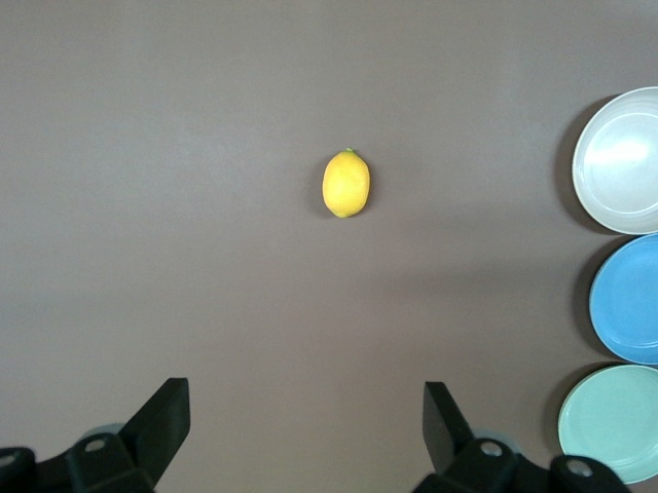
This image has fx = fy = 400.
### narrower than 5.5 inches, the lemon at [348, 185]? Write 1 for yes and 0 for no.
1

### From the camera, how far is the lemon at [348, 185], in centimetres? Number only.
51.7

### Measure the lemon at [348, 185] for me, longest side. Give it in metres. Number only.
0.091

